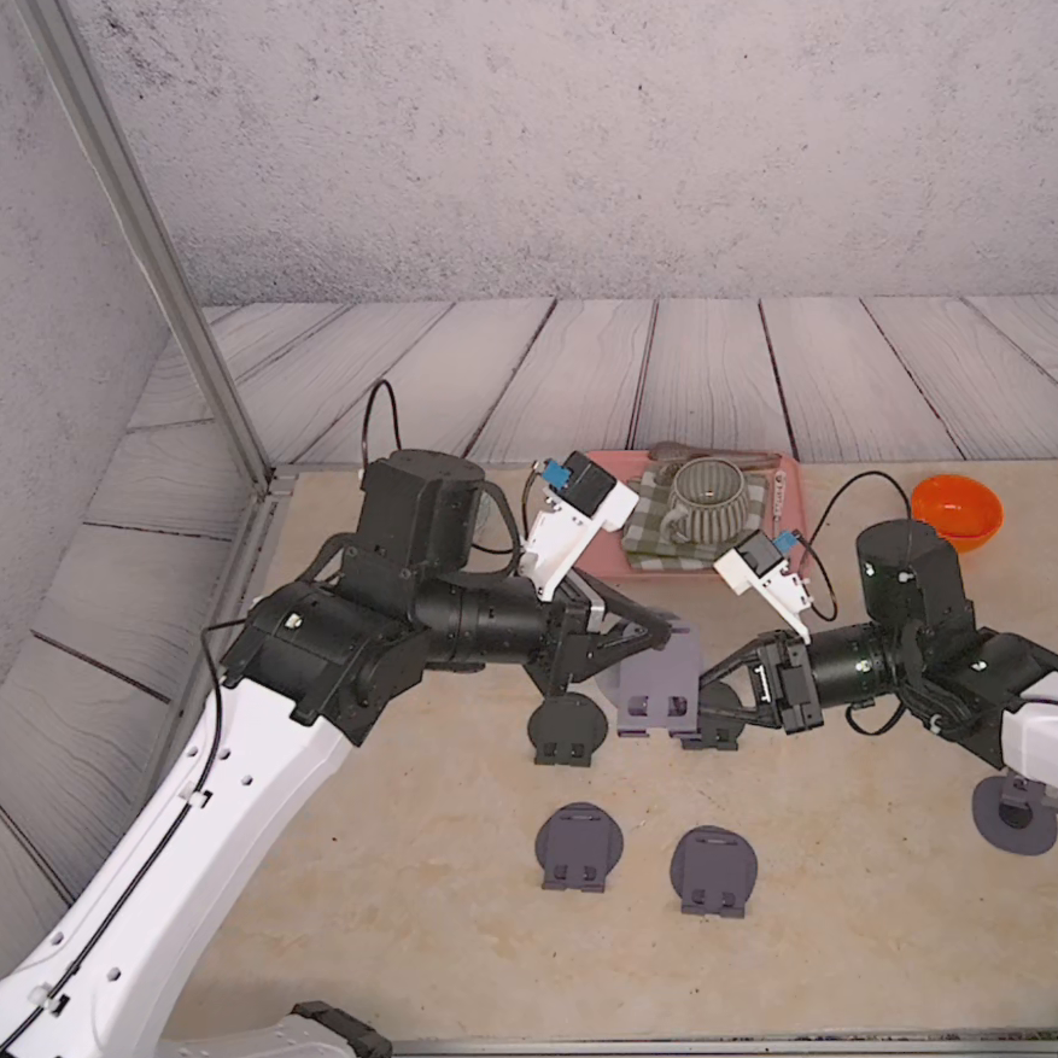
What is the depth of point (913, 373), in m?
1.174
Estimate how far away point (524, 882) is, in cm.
87.7
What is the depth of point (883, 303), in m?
1.087
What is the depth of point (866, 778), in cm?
94.1
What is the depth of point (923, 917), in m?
0.855
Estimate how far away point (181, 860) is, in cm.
41.8
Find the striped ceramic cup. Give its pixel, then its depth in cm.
(711, 510), 108.1 cm
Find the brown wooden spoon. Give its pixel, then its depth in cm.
(672, 451), 124.0 cm
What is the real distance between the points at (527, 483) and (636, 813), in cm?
48.1
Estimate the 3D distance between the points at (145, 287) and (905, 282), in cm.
86.5
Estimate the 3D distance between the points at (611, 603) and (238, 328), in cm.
75.2
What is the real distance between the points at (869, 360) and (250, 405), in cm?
80.3
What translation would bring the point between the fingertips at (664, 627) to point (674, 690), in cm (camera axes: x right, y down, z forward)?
0.8, 4.5, 0.3
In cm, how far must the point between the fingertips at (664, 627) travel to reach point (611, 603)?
6.0
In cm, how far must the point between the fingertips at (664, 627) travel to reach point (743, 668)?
7.9
